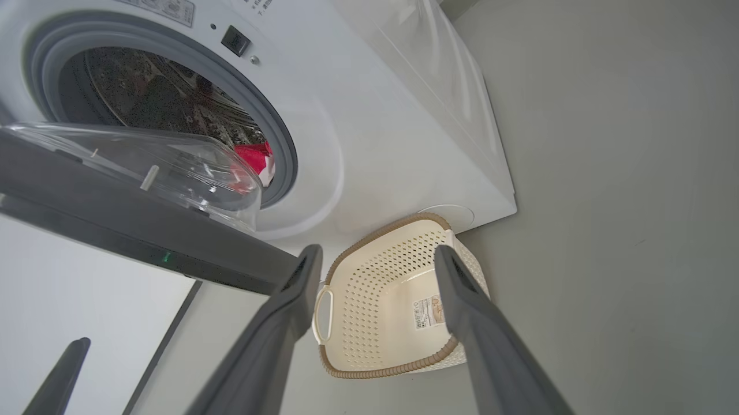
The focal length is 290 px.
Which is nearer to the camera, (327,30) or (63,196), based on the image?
(63,196)

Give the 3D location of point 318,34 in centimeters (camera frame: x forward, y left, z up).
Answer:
(25.2, 4.5, 15.5)

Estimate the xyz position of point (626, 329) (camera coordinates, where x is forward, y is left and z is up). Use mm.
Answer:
(329, -310, -147)

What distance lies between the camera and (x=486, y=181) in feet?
1.355

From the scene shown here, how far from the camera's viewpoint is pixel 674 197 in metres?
0.347

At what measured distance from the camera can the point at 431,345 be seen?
1.605ft

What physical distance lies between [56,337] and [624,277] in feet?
7.428

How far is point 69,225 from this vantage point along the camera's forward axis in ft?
0.488

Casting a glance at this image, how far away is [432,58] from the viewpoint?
41.0 cm

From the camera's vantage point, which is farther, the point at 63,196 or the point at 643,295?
the point at 643,295

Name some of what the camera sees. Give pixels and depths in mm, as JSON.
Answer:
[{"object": "cream basket", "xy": [376, 288], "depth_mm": 619}]

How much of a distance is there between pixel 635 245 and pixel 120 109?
82.1cm

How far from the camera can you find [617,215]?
38.6 cm

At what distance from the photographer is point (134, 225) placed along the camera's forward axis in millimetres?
172

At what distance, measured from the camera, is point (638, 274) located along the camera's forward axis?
1.124 feet

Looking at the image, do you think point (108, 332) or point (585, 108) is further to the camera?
point (108, 332)

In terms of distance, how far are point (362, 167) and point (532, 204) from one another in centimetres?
30.6

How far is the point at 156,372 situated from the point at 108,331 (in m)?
0.414
